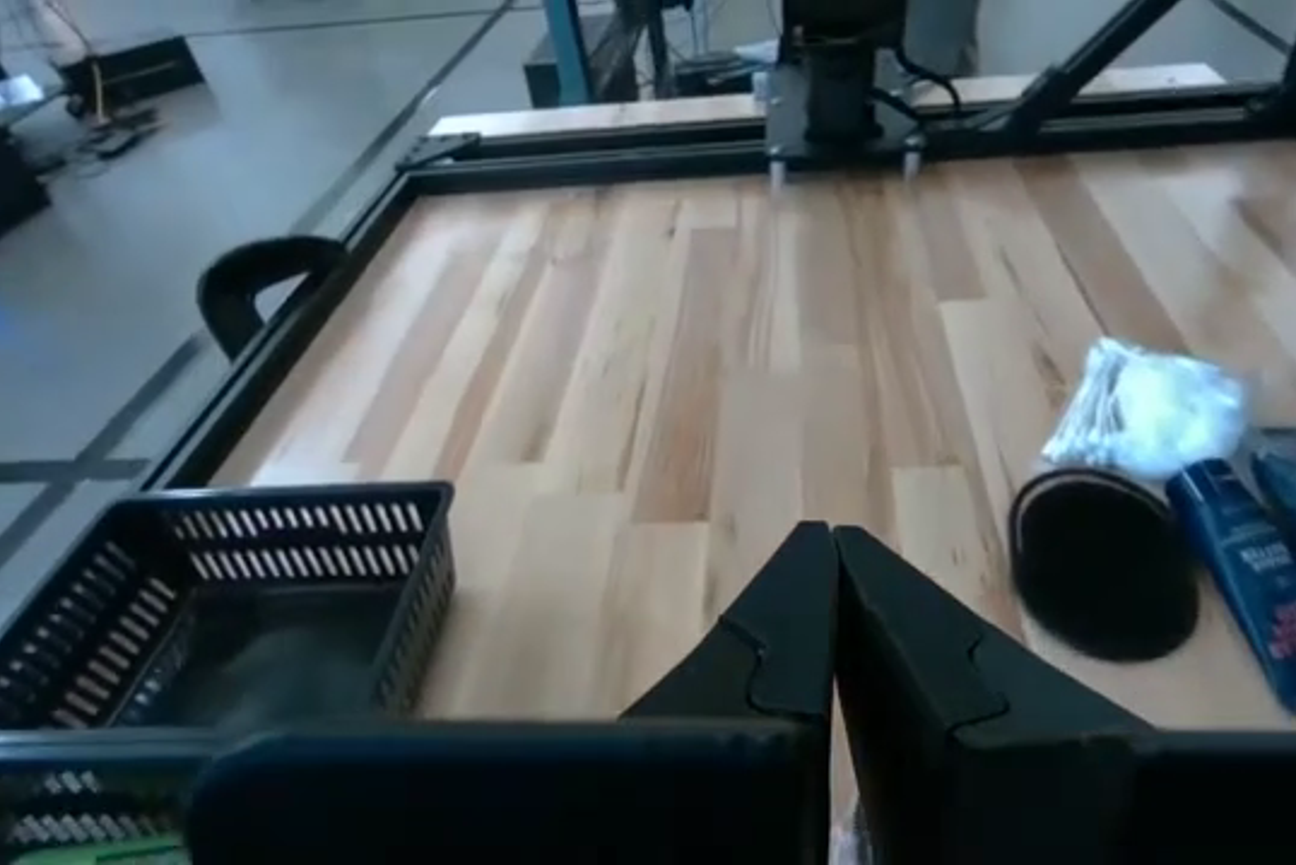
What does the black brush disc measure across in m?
0.074
